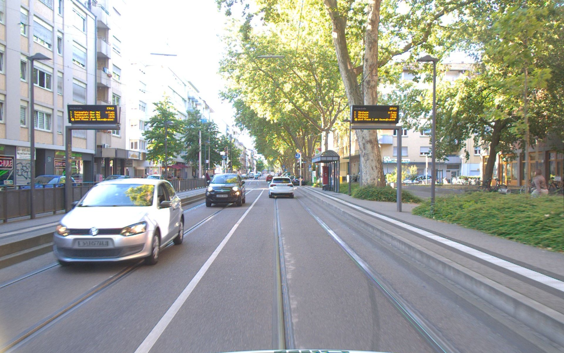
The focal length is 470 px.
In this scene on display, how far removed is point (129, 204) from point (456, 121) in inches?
1032

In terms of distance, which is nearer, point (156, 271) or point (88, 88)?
point (156, 271)

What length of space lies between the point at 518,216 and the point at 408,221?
3257 millimetres

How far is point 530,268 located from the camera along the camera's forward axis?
616 centimetres

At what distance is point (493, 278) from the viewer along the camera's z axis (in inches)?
218

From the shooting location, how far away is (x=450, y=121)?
33842 mm

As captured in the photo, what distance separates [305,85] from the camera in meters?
45.8

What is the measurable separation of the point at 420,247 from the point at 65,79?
115ft

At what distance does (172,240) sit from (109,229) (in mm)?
1702

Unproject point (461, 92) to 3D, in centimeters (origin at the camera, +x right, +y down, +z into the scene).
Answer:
(1141, -503, 3087)

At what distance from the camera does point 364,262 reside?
27.9 feet

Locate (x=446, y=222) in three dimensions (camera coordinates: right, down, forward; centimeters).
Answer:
(422, 123, 1252)

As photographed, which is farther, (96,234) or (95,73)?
(95,73)

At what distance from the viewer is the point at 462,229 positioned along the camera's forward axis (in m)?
10.7

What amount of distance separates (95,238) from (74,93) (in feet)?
111

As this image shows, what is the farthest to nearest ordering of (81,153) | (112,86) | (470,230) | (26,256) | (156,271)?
1. (112,86)
2. (81,153)
3. (470,230)
4. (26,256)
5. (156,271)

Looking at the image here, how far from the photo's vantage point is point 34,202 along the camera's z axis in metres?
13.7

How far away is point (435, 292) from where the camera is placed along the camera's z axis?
20.4 ft

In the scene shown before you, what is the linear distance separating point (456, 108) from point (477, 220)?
20468mm

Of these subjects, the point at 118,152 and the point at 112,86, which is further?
the point at 112,86

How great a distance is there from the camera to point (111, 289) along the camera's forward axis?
649cm

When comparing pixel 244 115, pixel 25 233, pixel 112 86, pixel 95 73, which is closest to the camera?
pixel 25 233

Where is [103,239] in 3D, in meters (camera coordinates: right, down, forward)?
(-3.07, 1.06, 7.95)
